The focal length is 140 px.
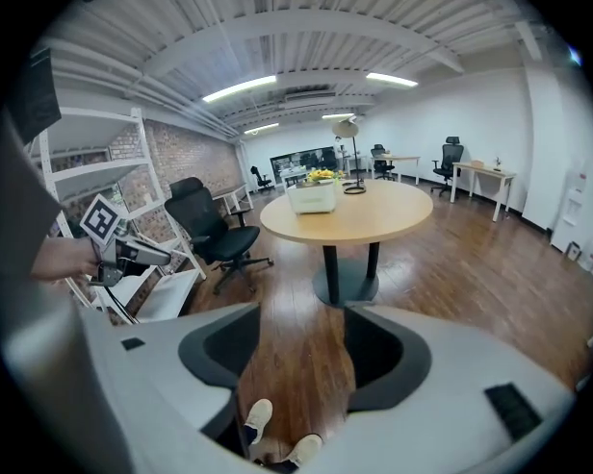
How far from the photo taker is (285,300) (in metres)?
1.141

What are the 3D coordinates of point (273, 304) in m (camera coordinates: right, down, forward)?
(-0.187, 0.553, 1.128)

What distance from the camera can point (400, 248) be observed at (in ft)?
4.372

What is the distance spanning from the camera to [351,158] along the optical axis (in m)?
5.081

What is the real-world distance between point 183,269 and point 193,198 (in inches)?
49.80

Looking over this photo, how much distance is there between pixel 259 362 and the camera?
73.6cm

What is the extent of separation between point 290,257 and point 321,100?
4.429m

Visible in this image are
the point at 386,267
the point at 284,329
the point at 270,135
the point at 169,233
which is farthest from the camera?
the point at 270,135

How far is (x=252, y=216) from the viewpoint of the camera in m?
3.286

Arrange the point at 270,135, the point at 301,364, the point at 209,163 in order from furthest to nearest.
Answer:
the point at 270,135 > the point at 209,163 > the point at 301,364

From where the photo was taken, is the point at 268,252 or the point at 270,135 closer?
the point at 268,252

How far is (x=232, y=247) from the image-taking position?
1160 mm

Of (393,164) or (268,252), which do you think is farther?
(393,164)

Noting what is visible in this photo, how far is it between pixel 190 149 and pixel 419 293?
165.26 inches

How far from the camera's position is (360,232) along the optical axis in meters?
0.431

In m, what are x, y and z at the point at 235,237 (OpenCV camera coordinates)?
(-0.573, 0.011, 1.308)

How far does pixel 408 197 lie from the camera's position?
59.8 cm

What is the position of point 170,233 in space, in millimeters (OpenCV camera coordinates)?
(-1816, -45, 1733)

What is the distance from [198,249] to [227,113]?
4404mm

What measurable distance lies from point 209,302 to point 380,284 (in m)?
1.567

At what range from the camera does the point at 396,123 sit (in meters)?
3.037

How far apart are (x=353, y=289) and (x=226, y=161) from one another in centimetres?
521.4

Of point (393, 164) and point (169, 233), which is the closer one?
point (169, 233)
